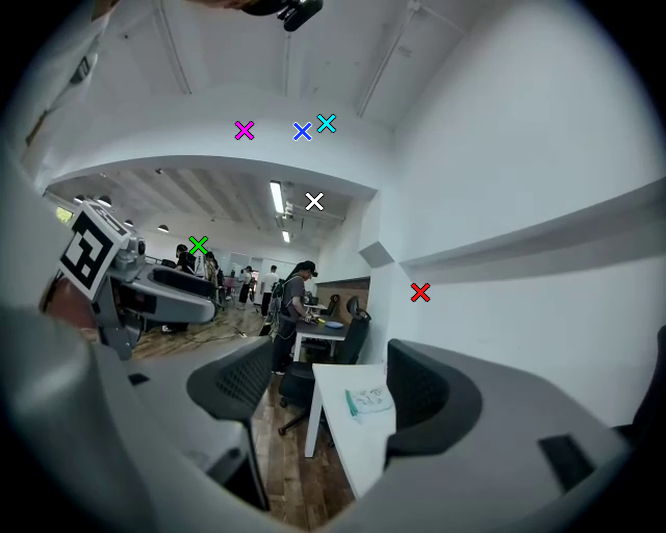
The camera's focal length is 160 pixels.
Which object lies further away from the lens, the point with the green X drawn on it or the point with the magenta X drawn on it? point with the green X drawn on it
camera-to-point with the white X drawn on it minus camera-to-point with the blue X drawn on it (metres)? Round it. 2.3
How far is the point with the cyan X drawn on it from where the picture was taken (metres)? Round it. 1.3
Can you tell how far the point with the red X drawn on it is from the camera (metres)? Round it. 1.0
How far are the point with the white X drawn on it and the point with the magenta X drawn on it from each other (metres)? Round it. 2.5
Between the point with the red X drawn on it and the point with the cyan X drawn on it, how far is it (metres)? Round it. 1.9
